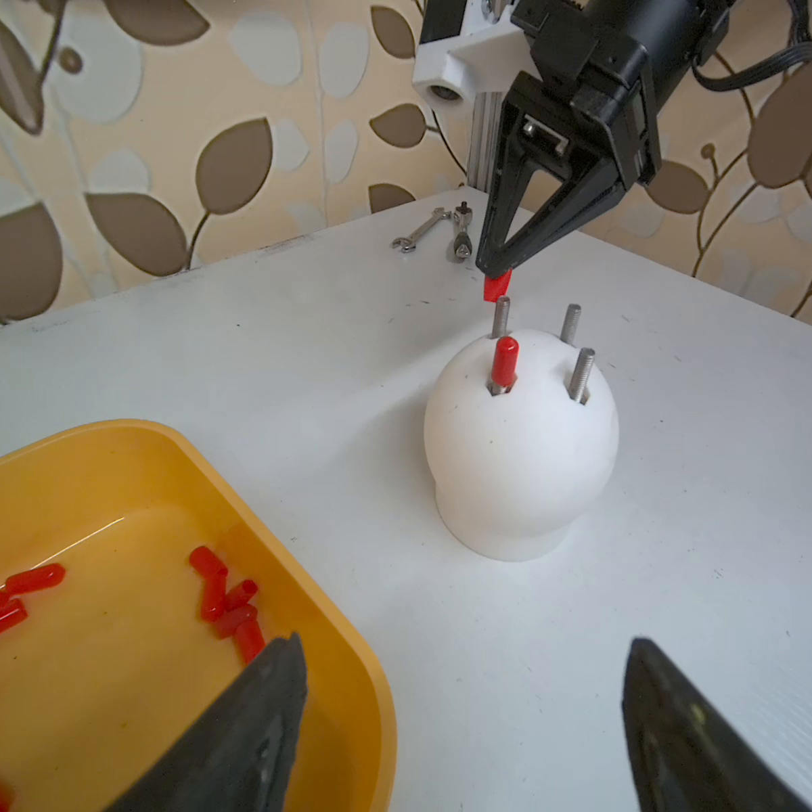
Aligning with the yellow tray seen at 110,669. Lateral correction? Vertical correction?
left: 0.173 meters and down: 0.121 meters
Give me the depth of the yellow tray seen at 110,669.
0.221 meters
